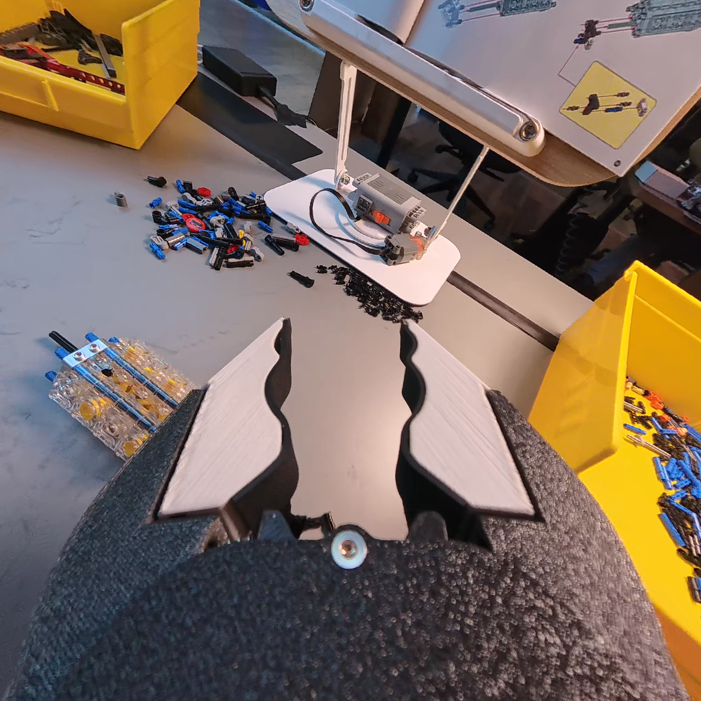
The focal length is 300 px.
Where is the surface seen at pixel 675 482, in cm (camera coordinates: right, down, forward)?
(30.1, 12.3, 28.2)

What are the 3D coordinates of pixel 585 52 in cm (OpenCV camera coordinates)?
(14.9, -18.9, 19.7)

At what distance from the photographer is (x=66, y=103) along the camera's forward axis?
0.279m

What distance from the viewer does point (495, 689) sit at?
3.8 cm

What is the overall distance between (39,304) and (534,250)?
198.4 centimetres

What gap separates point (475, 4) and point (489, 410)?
274 mm

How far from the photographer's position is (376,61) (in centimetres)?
23.5

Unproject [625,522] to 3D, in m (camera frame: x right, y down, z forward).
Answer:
(0.221, 0.139, 0.244)

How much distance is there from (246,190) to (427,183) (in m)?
2.108

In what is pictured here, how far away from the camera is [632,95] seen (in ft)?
0.653

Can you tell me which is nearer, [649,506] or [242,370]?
[242,370]

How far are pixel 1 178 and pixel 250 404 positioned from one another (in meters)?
0.345

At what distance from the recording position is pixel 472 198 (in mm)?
1945

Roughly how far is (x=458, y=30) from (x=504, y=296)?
26.8 centimetres

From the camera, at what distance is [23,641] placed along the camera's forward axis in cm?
12.2

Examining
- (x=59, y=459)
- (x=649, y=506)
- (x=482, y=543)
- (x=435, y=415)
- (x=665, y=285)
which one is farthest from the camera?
(x=665, y=285)

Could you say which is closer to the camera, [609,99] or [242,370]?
[242,370]

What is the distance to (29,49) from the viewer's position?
33.9 centimetres

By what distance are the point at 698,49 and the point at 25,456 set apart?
444 mm

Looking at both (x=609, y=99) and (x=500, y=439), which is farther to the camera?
(x=609, y=99)

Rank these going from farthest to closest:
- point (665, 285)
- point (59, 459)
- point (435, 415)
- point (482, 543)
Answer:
point (665, 285) → point (59, 459) → point (435, 415) → point (482, 543)

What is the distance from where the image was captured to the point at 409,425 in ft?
0.265

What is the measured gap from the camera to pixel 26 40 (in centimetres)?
37.2
